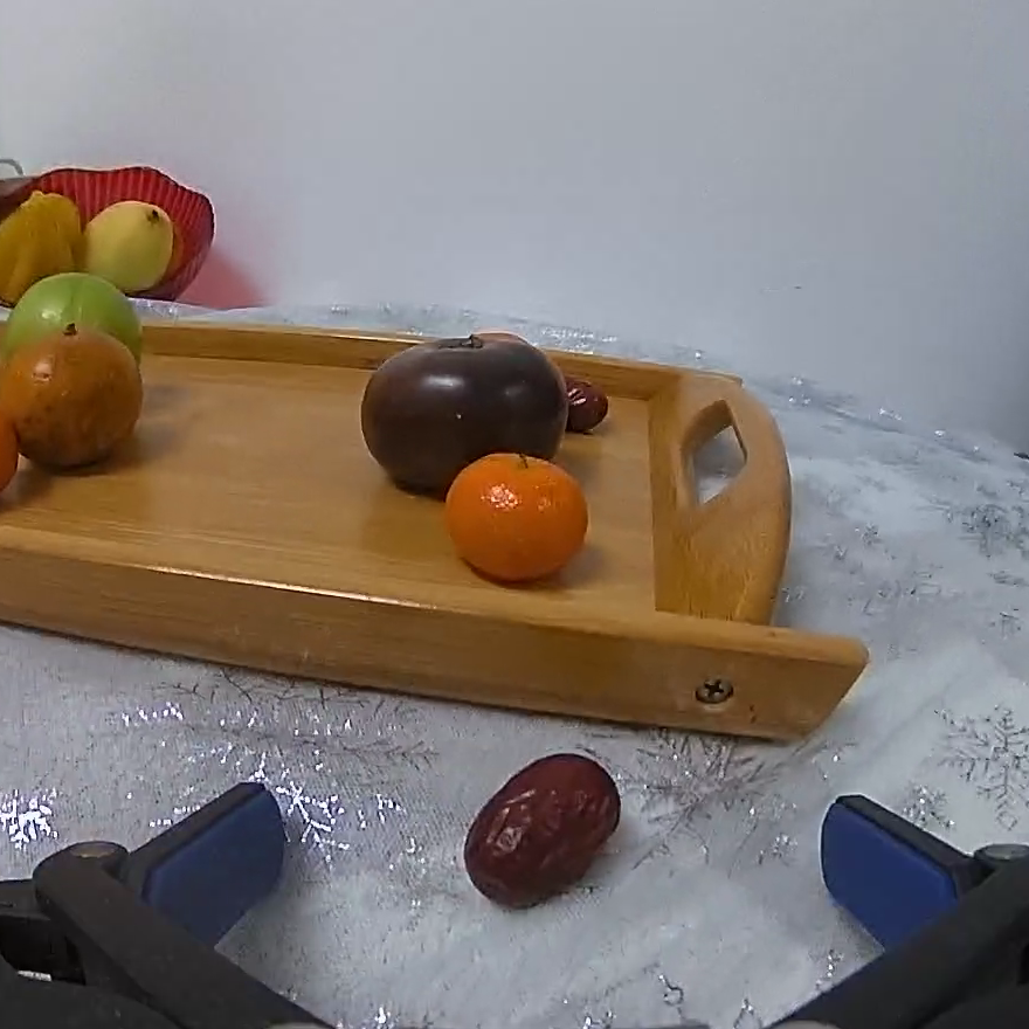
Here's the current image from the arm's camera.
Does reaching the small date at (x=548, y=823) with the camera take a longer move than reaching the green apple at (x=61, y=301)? no
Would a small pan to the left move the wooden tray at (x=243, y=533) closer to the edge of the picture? no
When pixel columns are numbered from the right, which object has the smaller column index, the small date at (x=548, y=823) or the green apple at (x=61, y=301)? the small date
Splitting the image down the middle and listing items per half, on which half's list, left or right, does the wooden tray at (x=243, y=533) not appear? right
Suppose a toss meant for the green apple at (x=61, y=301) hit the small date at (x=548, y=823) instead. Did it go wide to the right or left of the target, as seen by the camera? right
